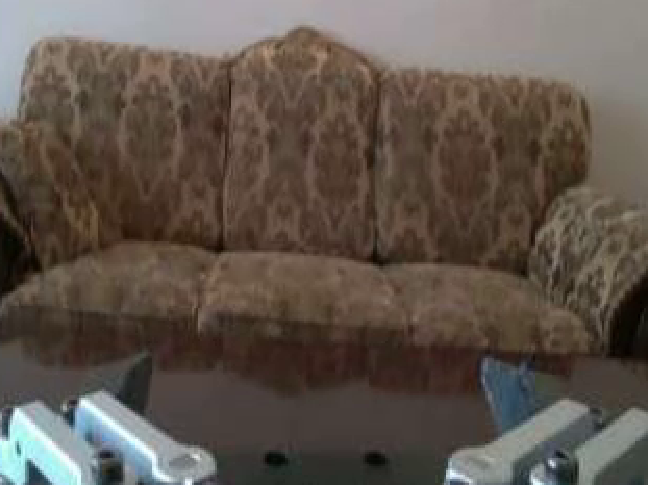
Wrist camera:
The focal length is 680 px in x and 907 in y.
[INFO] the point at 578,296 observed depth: 6.8ft
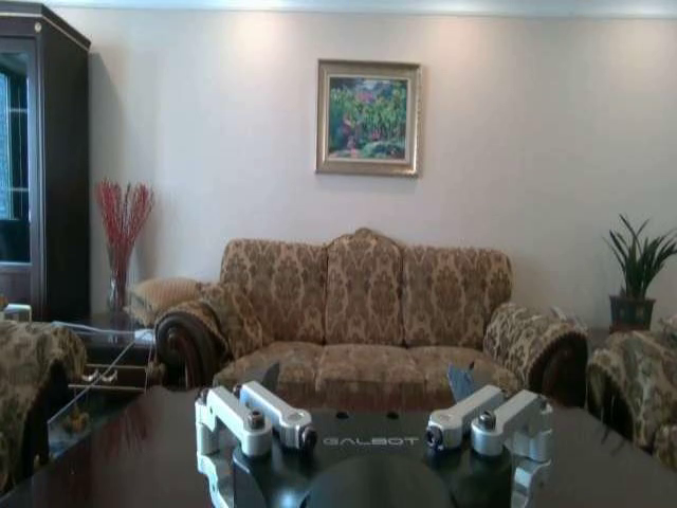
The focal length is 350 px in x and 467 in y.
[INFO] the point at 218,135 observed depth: 9.0ft
